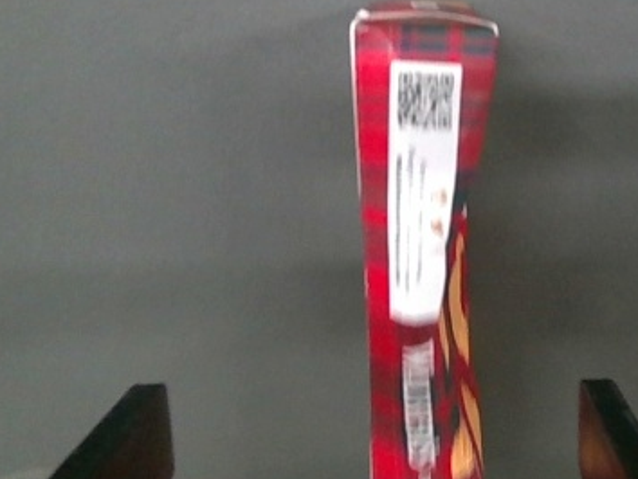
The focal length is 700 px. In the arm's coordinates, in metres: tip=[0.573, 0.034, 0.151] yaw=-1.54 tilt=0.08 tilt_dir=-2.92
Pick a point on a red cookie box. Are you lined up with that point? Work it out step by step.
Red cookie box: at (420, 262)
Going straight down, the gripper lands at: (376, 310)
Error right in the image ~ 0.012 m
Error up in the image ~ 0.016 m
Image right, in the arm's axes = (cos(yaw), sin(yaw)) = (cos(-1.54), sin(-1.54)) = (0.031, -1.000)
Image up, in the arm's axes = (-sin(yaw), cos(yaw)) = (1.000, 0.031)
Move = error right * image right + error up * image up = 0.012 * (0.031, -1.000) + 0.016 * (1.000, 0.031) = (0.016, -0.012) m
New position = tip + move = (0.573, 0.034) + (0.016, -0.012) = (0.589, 0.022) m
Distance to move = sqrt(0.016**2 + (-0.012)**2) = 0.02000 m
Lined up (within 0.02 m)? 0.02000 >= 0.02, so no
